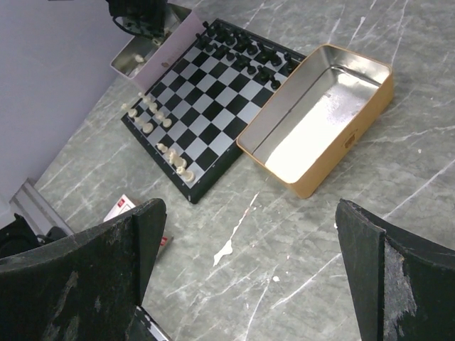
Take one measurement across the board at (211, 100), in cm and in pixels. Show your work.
Actual span ≈ 28.0 cm
Edge pixels: (157, 163), (265, 39)
Span in the image = √((265 - 157)² + (163 - 39)²) = 164 px
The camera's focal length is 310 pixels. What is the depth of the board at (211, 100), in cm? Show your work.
Distance = focal length · actual span / span in the image = 310 · 28.0 / 164 = 52.9 cm
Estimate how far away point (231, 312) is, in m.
0.366
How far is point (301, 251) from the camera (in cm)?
36.5
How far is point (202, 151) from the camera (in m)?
0.475
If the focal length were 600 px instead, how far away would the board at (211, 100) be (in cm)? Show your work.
Distance = focal length · actual span / span in the image = 600 · 28.0 / 164 = 102.4 cm
